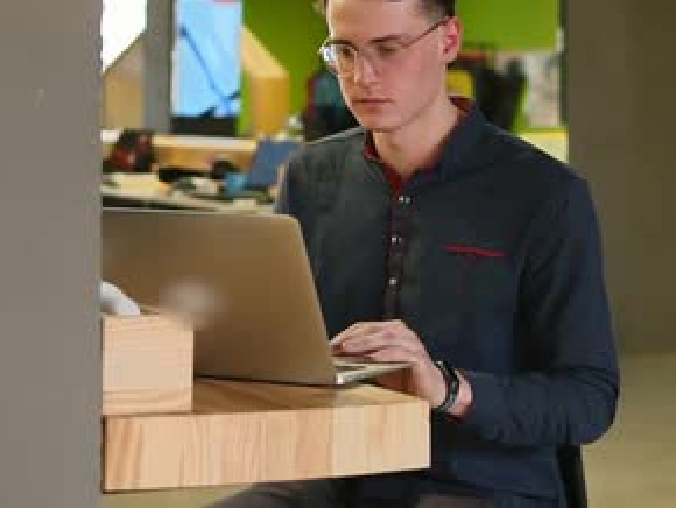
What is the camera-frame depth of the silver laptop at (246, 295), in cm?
216.2
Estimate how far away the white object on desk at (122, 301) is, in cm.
191.7
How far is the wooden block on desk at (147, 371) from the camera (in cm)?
186.5
